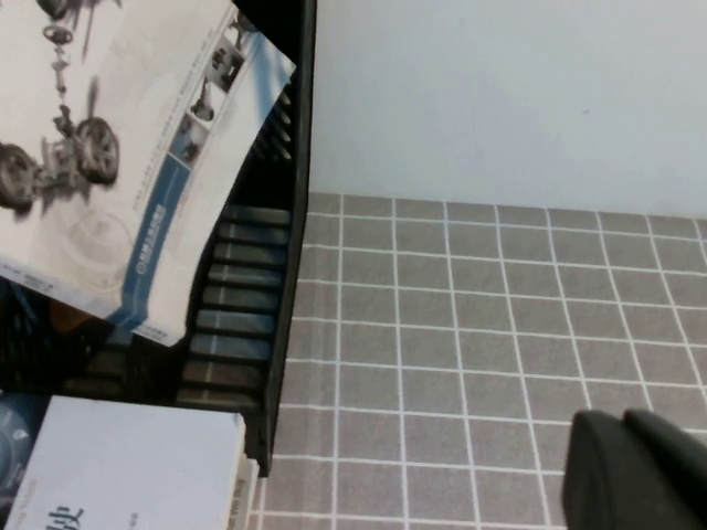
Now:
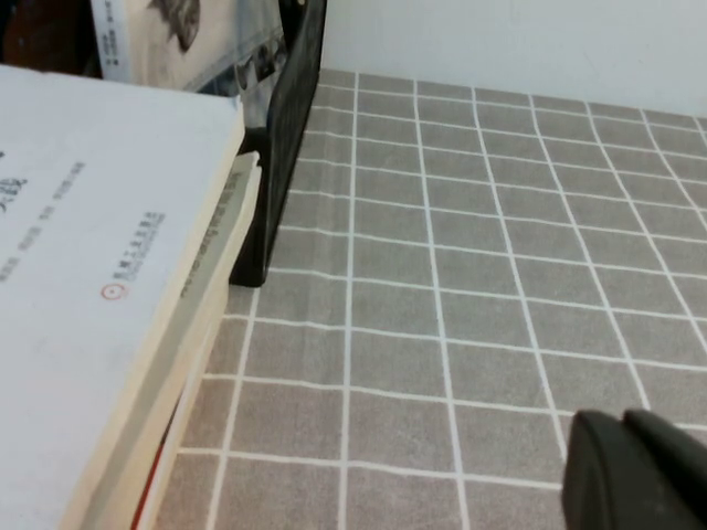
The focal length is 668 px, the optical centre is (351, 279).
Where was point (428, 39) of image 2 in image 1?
[404, 169]
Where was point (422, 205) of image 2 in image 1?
[395, 364]
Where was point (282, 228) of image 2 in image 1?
[282, 406]
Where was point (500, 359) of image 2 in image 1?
out of view
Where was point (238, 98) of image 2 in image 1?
[241, 414]
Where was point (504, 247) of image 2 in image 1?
[461, 410]
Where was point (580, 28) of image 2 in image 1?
[540, 158]
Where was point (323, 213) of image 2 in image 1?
[314, 385]
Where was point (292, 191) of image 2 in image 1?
[288, 361]
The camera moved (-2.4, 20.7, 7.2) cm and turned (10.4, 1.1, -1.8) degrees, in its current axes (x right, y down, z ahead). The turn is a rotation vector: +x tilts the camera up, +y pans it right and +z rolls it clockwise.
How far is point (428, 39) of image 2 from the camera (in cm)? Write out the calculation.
Same point in image 1: (404, 169)
Lens distortion: small
With the camera's turn undone = (404, 169) rotated by (-10.4, -1.1, 1.8) degrees = (392, 293)
Shift in y = 293 - 39 = 254 px
Pixels from centre = 293 - 279 = 14 px
Depth = (focal length * move down - pixels from centre * move ahead) / shift = (668 * 20.7 - 14 * 7.2) / 254 = (13827.6 - 100.8) / 254 = 13726.8 / 254 = 54.0 cm
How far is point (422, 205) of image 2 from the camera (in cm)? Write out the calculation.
Same point in image 1: (395, 364)
Lens distortion: small
With the camera's turn undone = (395, 364) rotated by (-10.4, -1.1, 1.8) degrees = (379, 493)
Shift in y = 493 - 205 = 288 px
Pixels from centre = 493 - 279 = 214 px
Depth = (focal length * move down - pixels from centre * move ahead) / shift = (668 * 20.7 - 214 * 7.2) / 288 = (13827.6 - 1540.8) / 288 = 12286.8 / 288 = 42.7 cm
